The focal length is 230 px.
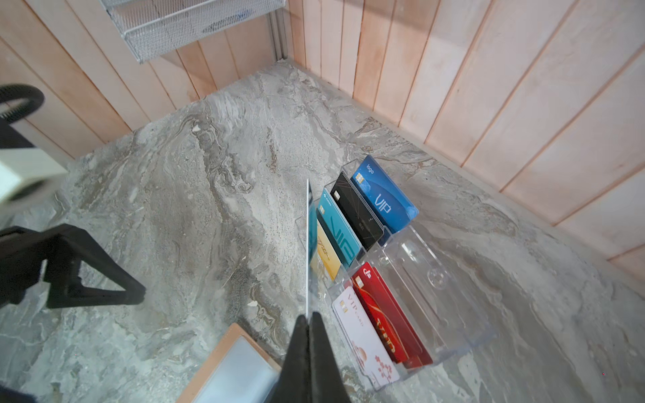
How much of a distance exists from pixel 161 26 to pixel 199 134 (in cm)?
18.4

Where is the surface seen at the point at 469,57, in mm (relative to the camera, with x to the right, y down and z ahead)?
(234, -189, 324)

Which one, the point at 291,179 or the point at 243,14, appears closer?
the point at 291,179

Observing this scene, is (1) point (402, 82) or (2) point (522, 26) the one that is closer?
(2) point (522, 26)

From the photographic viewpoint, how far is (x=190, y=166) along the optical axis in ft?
1.453

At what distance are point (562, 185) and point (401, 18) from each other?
33.1cm

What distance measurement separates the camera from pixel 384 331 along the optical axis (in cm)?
22.3

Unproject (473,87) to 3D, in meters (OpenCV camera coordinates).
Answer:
(0.251, -0.155, 0.337)

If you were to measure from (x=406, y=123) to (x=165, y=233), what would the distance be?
0.486 m

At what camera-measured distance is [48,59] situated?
0.429 meters

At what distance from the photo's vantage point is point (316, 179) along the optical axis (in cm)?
39.7

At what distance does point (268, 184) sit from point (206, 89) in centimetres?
40.7

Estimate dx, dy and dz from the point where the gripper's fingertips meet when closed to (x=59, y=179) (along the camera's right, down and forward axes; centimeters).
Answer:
(-15.7, -6.1, 4.9)

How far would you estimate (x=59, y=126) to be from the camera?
49.5 cm

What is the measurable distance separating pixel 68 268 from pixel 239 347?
177 millimetres

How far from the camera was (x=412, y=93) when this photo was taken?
42.1 centimetres

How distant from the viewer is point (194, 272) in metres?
0.326

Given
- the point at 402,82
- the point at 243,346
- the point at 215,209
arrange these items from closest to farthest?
the point at 243,346
the point at 215,209
the point at 402,82

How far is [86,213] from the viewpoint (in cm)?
40.3

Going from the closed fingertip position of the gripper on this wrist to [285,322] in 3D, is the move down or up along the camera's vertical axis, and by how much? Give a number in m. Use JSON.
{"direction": "down", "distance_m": 0.095}

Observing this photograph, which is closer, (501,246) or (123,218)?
(501,246)

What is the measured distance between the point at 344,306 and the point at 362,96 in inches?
17.25

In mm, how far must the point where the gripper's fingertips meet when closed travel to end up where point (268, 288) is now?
225

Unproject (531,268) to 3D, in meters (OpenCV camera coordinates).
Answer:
(0.289, 0.085, 0.289)

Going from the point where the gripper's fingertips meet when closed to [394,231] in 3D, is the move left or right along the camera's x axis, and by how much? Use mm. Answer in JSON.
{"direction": "right", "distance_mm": 93}

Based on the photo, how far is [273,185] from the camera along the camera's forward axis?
1.307 ft

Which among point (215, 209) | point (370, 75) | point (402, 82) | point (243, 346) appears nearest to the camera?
point (243, 346)
